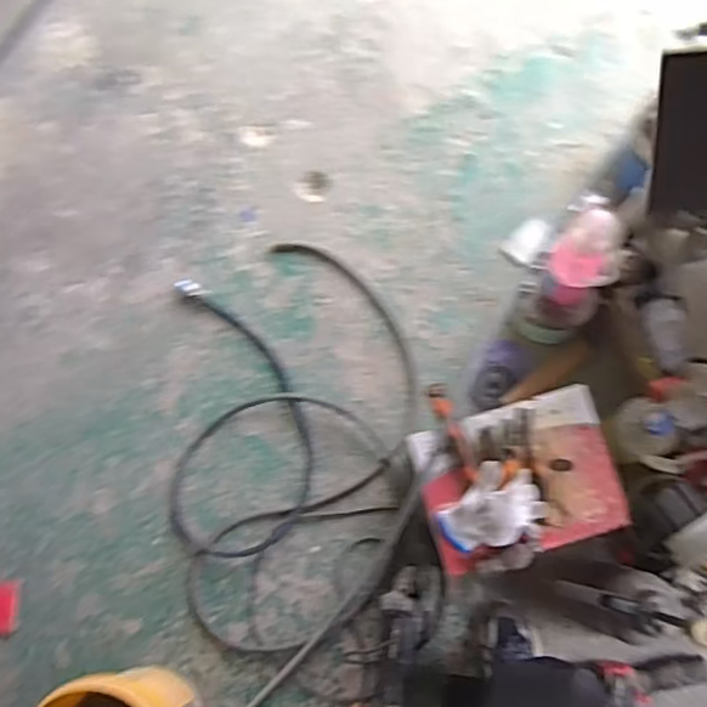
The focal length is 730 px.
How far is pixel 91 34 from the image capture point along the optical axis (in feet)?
5.66

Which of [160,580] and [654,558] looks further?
[160,580]

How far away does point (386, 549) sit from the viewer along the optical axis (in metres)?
1.26

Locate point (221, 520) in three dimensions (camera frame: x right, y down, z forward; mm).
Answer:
(-258, 331, 1400)

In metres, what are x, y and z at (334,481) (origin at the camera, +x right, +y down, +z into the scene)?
(-0.036, 0.254, 1.397)

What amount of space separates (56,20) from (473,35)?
0.91m

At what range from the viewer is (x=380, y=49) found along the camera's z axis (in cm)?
163.2

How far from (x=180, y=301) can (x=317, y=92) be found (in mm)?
528

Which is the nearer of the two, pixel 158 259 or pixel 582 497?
pixel 582 497

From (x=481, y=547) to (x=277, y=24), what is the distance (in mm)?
1188

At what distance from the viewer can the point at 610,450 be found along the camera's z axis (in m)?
1.23

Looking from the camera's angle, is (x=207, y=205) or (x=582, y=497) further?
(x=207, y=205)

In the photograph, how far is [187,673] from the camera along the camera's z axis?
4.409ft

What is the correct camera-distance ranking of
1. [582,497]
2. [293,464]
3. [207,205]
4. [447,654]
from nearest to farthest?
[582,497] < [447,654] < [293,464] < [207,205]

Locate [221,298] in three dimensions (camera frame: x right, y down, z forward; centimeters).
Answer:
(-26.6, -10.4, 151.3)

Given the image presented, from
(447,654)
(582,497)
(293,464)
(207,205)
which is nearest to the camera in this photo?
(582,497)

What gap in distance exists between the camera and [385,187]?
154.7 cm

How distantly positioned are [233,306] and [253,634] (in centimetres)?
65.4

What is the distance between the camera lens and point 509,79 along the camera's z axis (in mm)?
1573

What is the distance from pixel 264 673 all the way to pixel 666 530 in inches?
30.89

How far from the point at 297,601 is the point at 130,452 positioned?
0.45 meters

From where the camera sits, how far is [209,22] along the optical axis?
5.571 feet

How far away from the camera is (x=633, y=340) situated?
127.0cm
